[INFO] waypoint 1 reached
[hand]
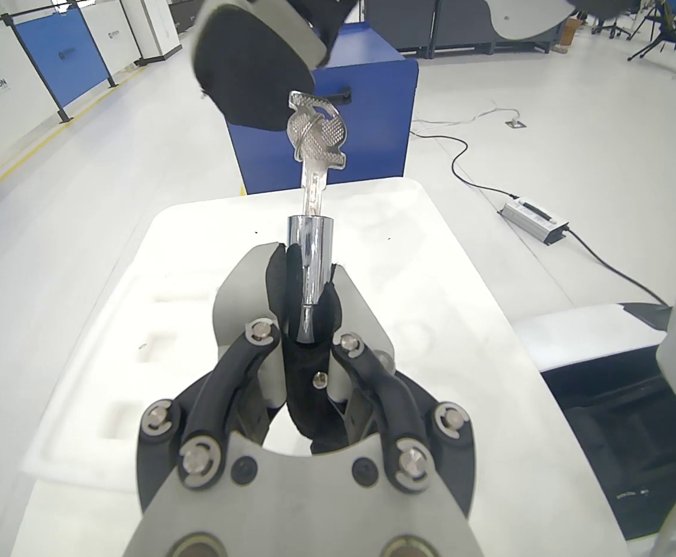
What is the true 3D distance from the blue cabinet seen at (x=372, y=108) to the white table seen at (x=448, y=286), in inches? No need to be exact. 16
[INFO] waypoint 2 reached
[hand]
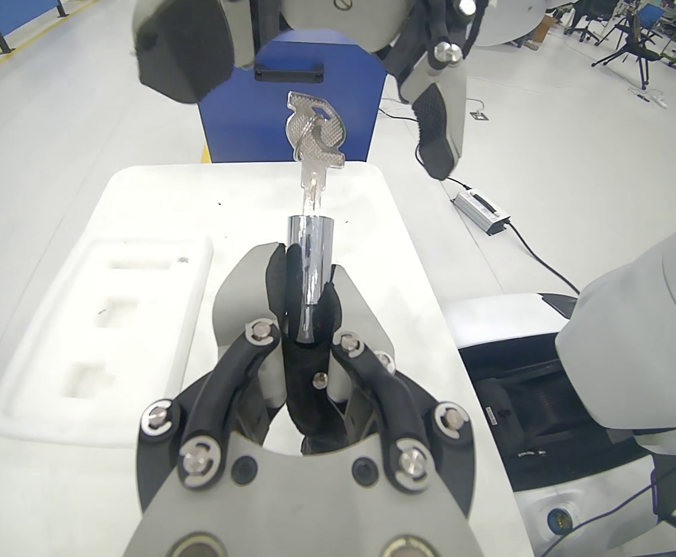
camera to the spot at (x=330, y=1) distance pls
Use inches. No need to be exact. 5
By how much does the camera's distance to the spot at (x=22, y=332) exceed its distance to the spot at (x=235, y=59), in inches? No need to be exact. 30
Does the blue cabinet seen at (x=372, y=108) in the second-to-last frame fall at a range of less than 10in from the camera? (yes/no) no
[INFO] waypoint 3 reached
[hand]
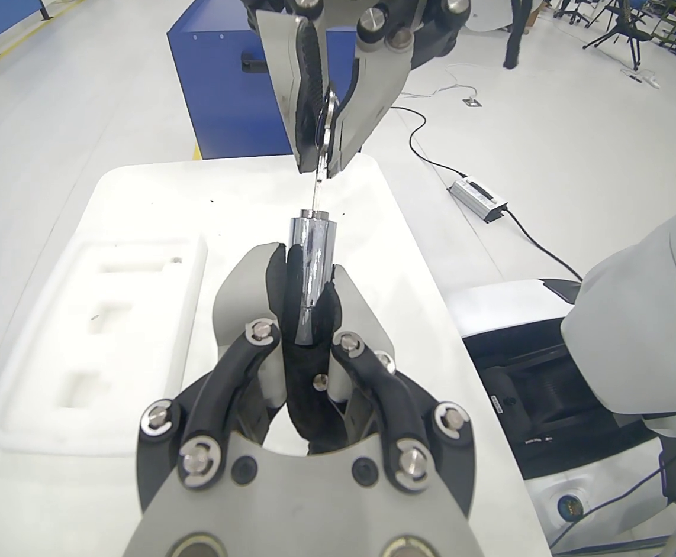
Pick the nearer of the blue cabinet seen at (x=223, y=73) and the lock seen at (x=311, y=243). lock
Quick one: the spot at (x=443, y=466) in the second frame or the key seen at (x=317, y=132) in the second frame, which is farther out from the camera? key seen at (x=317, y=132) in the second frame
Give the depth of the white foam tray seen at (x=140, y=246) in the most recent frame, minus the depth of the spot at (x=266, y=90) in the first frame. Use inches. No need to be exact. 11
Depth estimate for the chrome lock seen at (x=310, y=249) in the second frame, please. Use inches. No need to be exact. 4
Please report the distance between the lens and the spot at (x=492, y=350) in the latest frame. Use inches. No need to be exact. 30
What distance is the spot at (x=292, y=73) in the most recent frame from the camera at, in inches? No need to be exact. 4
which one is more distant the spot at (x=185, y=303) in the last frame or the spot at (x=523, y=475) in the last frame spot at (x=523, y=475) in the last frame
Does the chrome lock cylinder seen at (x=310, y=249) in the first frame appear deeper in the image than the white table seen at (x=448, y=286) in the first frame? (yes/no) no
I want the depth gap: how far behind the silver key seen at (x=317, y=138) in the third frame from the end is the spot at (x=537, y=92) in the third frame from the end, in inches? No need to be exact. 100
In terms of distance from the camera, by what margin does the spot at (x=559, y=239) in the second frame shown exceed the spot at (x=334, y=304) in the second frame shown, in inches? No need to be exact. 57
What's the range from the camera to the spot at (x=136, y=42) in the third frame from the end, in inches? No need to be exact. 166
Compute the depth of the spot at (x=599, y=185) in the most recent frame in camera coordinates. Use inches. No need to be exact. 72
